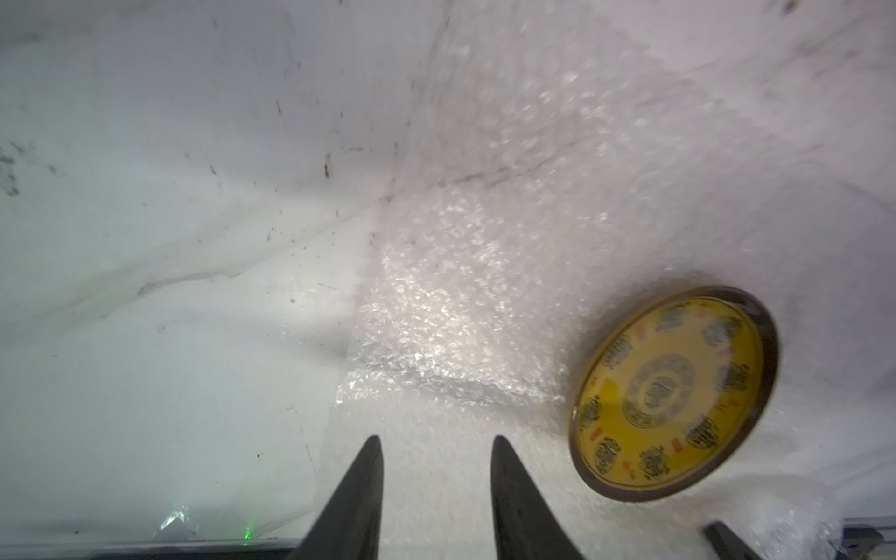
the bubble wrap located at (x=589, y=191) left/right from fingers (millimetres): right by 71
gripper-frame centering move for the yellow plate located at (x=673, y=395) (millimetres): right by 156, then down by 75
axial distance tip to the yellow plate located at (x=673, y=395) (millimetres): 93
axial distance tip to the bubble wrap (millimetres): 90
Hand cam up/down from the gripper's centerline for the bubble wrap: up
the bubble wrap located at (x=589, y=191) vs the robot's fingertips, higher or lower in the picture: higher
